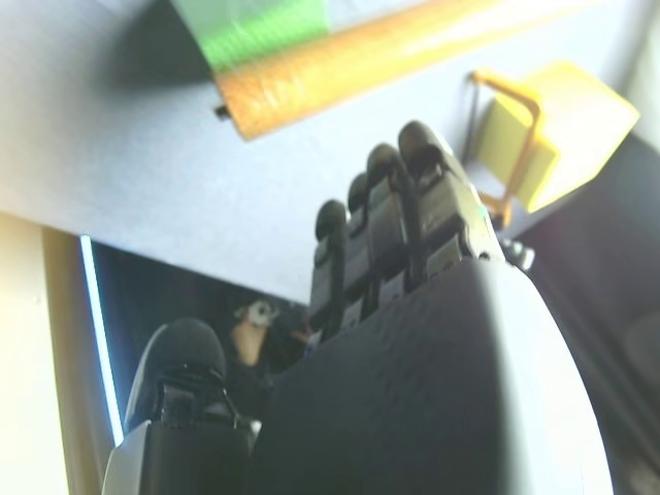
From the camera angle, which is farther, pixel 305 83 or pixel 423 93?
pixel 423 93

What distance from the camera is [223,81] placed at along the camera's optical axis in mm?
119

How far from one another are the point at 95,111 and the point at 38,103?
23mm

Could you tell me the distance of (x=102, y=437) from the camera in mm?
335

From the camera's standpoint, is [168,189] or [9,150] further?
[168,189]

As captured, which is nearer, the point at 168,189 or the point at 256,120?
the point at 256,120

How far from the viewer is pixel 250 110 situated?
125mm

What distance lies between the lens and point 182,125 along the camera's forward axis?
19.9 cm

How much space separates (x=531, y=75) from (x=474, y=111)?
67mm

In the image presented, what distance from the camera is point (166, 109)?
0.187 m

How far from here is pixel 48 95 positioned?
154 mm

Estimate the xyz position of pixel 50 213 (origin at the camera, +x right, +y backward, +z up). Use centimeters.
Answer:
(-18.2, -20.1, 3.0)

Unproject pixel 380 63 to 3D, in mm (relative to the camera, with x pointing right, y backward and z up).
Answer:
(11, -141, 83)

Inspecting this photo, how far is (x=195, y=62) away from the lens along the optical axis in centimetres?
17.3

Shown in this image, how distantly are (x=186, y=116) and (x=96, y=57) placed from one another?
0.049 meters

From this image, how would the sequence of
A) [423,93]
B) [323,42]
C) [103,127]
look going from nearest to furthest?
[323,42], [103,127], [423,93]

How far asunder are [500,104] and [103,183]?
0.338 meters

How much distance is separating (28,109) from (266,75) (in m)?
0.125

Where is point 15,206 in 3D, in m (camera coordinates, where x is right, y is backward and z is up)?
(-0.191, -0.187, 0.032)

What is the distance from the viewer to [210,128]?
0.688 ft

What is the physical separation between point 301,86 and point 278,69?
10mm

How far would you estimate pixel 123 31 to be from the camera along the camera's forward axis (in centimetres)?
14.8

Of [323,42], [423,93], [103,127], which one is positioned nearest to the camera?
[323,42]
